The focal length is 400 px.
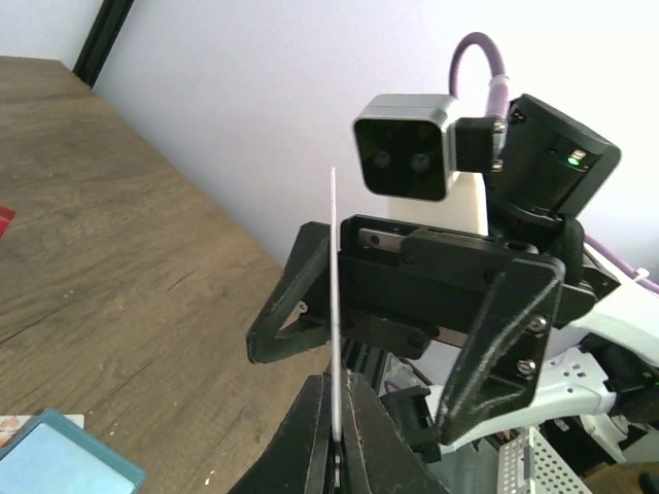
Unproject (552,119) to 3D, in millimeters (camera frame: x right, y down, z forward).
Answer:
(118, -71, 216)

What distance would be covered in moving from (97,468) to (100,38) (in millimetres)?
736

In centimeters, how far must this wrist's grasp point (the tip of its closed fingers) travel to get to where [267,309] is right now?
8.0

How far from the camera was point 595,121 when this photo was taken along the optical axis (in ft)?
1.96

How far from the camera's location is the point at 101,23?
0.72 metres

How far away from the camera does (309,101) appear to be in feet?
2.28

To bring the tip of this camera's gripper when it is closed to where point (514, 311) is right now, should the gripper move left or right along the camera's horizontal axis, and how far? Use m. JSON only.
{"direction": "right", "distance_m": 0.066}

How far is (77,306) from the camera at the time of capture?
0.43 metres

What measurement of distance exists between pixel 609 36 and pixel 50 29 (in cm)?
86.7

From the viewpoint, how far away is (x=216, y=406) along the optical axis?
466mm

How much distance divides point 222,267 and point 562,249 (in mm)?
502

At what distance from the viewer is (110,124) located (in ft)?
2.28

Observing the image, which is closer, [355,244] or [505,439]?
[355,244]

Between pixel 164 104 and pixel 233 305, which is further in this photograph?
pixel 164 104

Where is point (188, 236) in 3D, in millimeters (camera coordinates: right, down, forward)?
(-227, -22, 631)

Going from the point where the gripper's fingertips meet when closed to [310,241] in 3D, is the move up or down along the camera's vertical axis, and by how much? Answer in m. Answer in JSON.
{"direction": "up", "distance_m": 0.039}

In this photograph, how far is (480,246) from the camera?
183mm

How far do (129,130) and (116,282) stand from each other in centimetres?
35.7

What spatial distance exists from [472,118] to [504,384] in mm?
114

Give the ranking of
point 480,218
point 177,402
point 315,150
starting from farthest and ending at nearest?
1. point 315,150
2. point 177,402
3. point 480,218

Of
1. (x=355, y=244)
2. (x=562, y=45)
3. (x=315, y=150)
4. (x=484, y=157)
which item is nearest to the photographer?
(x=484, y=157)

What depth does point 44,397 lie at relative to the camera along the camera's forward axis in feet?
1.17

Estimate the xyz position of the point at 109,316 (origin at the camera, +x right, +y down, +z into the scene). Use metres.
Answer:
(-0.252, 0.074, 0.450)

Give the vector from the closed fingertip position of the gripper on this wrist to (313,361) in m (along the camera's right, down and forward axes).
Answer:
(-0.032, 0.139, 0.535)

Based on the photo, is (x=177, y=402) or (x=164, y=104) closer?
(x=177, y=402)

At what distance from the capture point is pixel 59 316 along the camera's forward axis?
0.41m

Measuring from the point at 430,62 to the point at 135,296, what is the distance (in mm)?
545
